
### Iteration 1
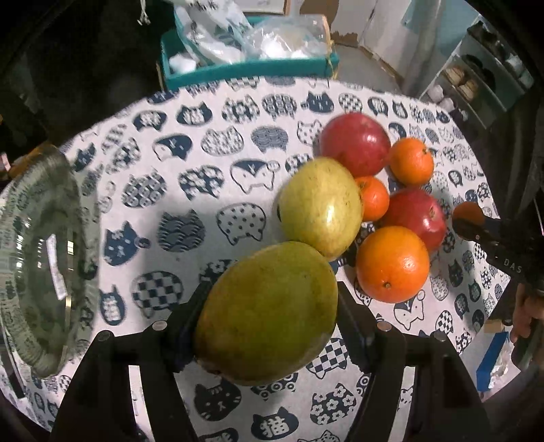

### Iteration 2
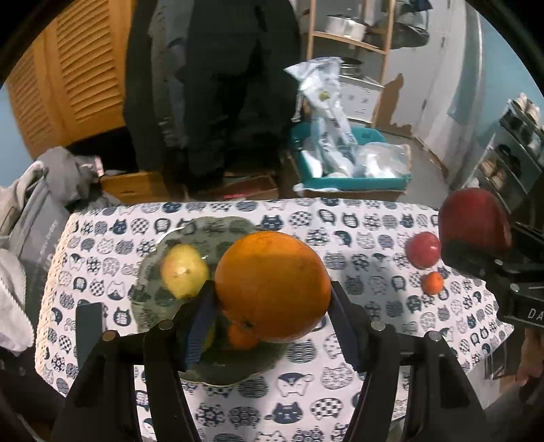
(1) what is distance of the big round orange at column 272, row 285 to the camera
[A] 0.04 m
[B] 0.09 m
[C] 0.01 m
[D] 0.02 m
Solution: B
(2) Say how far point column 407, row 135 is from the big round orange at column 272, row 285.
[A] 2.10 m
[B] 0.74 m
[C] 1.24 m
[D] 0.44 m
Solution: A
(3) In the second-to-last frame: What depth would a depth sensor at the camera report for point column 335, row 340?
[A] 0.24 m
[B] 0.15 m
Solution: B
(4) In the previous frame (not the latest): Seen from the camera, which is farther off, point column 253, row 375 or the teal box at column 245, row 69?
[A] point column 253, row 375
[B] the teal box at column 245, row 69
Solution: B
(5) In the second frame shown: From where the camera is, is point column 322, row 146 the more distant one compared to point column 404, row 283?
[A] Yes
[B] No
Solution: A
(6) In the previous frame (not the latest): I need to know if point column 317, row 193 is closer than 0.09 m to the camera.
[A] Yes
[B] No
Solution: B
